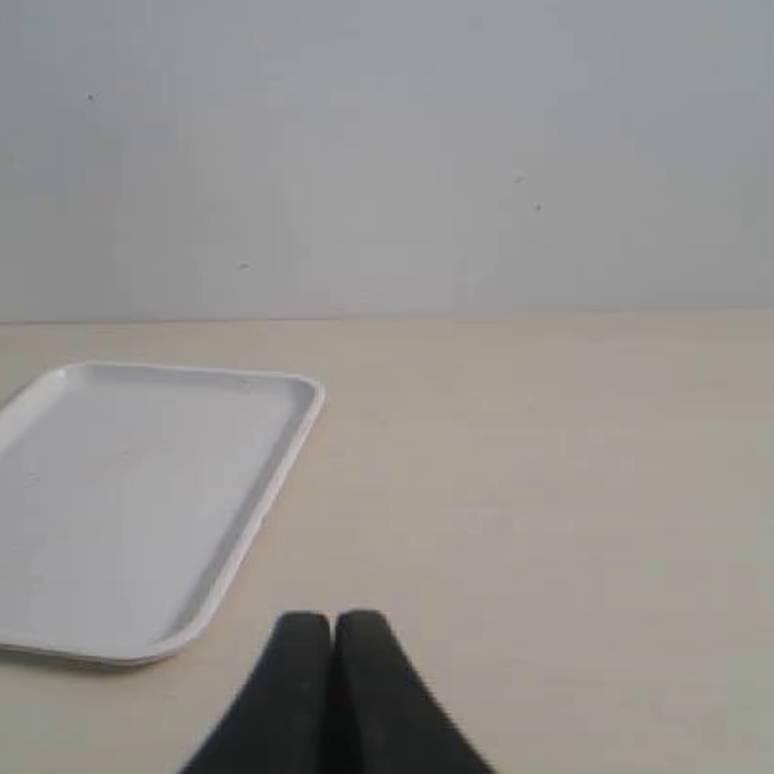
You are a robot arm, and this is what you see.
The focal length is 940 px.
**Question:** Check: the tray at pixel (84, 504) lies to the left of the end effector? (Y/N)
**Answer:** Y

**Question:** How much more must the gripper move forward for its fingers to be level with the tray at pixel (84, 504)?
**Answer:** around 34.9 centimeters

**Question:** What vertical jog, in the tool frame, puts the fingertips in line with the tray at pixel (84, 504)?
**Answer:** down: 14.1 centimeters

